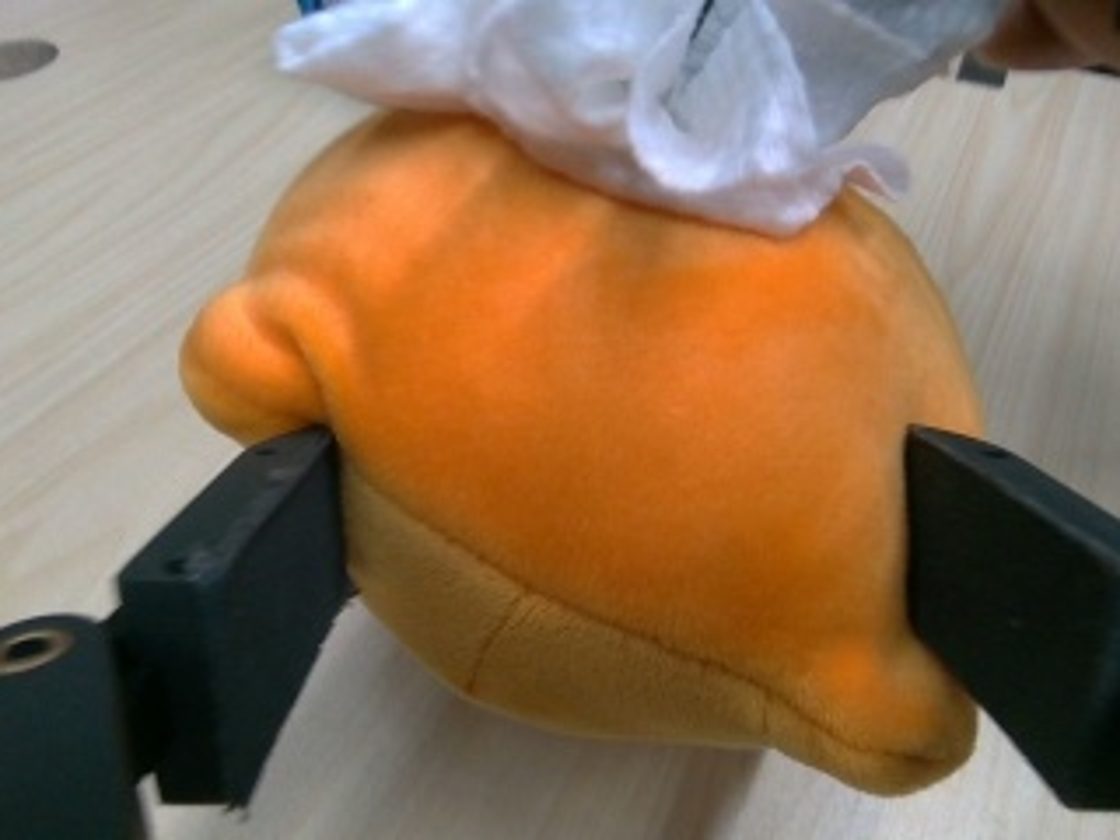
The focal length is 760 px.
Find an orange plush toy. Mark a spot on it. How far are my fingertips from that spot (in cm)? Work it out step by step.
Where the fingertips would meet: pixel (613, 470), depth: about 11.4 cm
Orange plush toy: pixel (596, 435), depth: about 7.9 cm
Ahead = object depth - fingertip depth = 7.9 - 11.4 = -3.5 cm
Right of the fingertips: about -0.5 cm
Down from the fingertips: about -0.6 cm
Straight-line distance = sqrt(ahead^2 + right^2 + down^2) = sqrt((-3.5)^2 + (-0.5)^2 + (-0.6)^2) = 3.6 cm
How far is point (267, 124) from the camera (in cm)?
33.5
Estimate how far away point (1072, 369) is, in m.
0.235
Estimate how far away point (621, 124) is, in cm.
8.5
